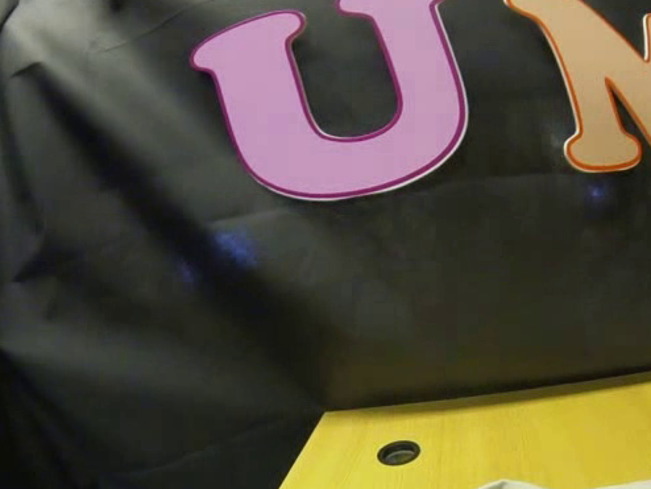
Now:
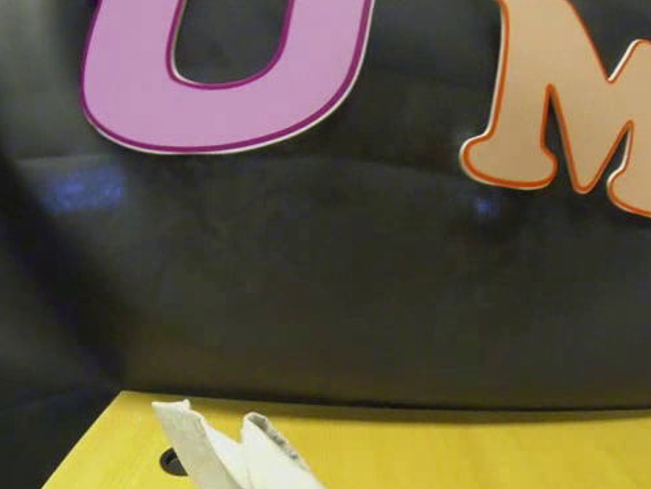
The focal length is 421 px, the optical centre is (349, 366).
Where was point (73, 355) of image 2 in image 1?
[280, 386]
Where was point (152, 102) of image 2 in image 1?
[313, 159]
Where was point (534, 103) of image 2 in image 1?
[601, 96]
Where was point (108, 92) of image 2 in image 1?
[268, 156]
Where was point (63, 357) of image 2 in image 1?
[272, 389]
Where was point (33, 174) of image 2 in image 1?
[224, 233]
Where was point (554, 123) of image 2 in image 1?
[623, 108]
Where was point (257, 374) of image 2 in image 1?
[448, 375]
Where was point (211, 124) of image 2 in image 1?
[370, 169]
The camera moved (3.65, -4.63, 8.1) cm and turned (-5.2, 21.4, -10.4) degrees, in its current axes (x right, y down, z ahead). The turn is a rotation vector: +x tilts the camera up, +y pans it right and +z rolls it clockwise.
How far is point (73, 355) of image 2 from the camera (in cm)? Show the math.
Same point in image 1: (280, 386)
Lens distortion: too large to triangulate
Depth ≈ 42.5 cm
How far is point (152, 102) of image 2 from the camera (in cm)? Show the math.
Same point in image 1: (313, 159)
Lens distortion: too large to triangulate
Depth ≈ 27.5 cm
